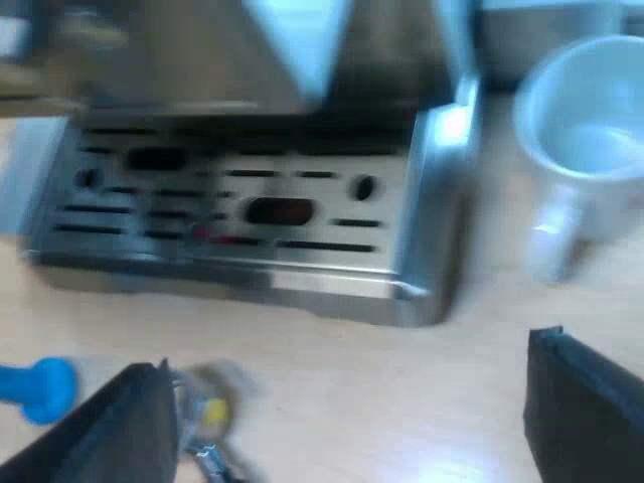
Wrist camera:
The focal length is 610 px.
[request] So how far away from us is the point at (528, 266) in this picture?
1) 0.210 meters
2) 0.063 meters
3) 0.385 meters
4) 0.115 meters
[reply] 3
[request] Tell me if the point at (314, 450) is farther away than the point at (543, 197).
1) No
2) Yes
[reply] 2
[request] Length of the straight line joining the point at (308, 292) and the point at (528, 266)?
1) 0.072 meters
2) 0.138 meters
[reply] 2
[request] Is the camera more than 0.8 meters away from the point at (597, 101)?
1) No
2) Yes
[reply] 1
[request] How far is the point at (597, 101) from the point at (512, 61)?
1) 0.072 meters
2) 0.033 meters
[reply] 1
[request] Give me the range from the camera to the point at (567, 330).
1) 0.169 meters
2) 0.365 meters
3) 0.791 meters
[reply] 2
